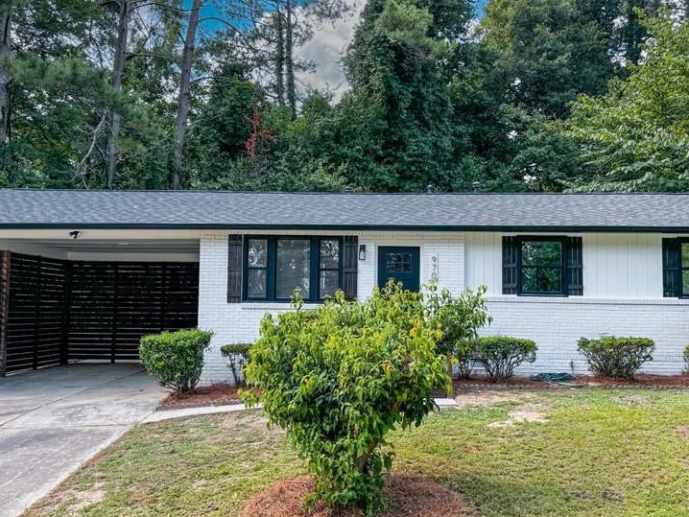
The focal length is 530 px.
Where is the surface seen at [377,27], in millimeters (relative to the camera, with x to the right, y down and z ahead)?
(1130, -7836, 18090)

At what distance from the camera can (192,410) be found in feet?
23.4

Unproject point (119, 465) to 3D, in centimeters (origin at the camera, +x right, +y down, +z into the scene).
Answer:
(-213, 196, 502)

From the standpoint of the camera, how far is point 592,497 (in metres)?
3.96

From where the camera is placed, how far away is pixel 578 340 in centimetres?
886

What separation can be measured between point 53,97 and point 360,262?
40.9 ft

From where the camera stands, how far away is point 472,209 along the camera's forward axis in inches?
396

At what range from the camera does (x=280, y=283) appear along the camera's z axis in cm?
931

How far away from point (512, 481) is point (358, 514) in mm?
1415

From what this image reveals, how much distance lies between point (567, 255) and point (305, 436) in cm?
714

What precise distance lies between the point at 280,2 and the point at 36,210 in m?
15.8

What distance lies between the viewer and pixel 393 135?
18.9 m

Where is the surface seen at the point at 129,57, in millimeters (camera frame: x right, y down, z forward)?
(-7381, -6903, 18449)

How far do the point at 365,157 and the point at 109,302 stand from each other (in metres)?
9.85

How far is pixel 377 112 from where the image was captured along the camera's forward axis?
1859 cm

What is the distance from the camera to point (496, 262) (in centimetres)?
921

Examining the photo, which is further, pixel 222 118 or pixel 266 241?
pixel 222 118

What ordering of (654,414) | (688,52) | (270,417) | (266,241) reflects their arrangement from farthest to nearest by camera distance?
1. (688,52)
2. (266,241)
3. (654,414)
4. (270,417)

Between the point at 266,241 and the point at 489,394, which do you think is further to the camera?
the point at 266,241

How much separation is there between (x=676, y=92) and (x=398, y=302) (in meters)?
16.0

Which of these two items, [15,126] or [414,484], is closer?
[414,484]

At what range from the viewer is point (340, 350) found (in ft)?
11.1

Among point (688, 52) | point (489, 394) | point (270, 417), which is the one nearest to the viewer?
point (270, 417)
